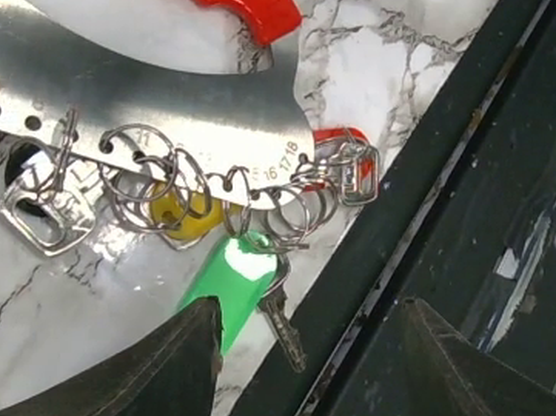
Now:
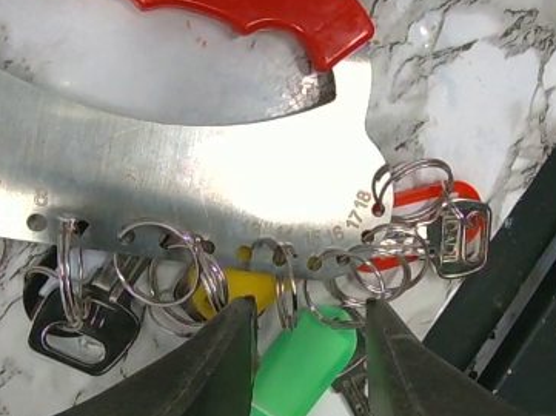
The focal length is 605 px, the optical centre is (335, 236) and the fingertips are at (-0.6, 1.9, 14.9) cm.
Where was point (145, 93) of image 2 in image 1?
[125, 36]
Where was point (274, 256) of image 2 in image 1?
[223, 184]
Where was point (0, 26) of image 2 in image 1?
out of view
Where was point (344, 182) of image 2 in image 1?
[278, 134]
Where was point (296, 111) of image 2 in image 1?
[241, 71]
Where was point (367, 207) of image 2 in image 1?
[294, 155]
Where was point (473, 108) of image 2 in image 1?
[361, 76]
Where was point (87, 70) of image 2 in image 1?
[80, 10]
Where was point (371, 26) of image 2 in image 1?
[299, 15]
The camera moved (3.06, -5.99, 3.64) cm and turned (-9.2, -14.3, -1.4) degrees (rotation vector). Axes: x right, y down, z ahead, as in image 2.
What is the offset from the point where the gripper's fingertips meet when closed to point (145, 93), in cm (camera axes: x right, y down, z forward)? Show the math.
In image 1: (125, 36)
Lens distortion: small
With the camera's turn undone = (125, 36) rotated by (9.2, 14.3, 1.4) degrees = (282, -68)
Disparity in y = -68 - 93 = -161 px
Pixels from centre = -68 - 236 = -304 px
Depth = (focal length * move down - pixels from centre * move ahead) / disparity = (605 * (-5.99) - (-304) * 3.64) / (-161) = (-3623.95 - (-1106.56)) / (-161) = -2517.39 / (-161) = 15.6 cm
Right of the camera = (x - centre x) * depth / focal length = (145 - 335) * 15.6 / 605 = -4.9 cm
Down from the camera = (y - centre y) * depth / focal length = (93 - 236) * 15.6 / 605 = -3.7 cm
Offset = (right, down, depth) - fingertips = (-4.9, -3.7, 15.6) - (-0.6, 1.9, 14.9) = (-4.3, -5.6, 0.7) cm
Between the fingers? no
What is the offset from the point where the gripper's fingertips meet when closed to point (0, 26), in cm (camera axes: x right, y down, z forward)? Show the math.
In image 1: out of view, so can't triangulate
Estimated depth: about 13.6 cm
Right of the camera = (x - centre x) * depth / focal length = (0 - 335) * 13.6 / 605 = -7.5 cm
Down from the camera = (y - centre y) * depth / focal length = (26 - 236) * 13.6 / 605 = -4.7 cm
Offset = (right, down, depth) - fingertips = (-7.5, -4.7, 13.6) - (-0.6, 1.9, 14.9) = (-6.9, -6.6, -1.3) cm
Between the fingers? no
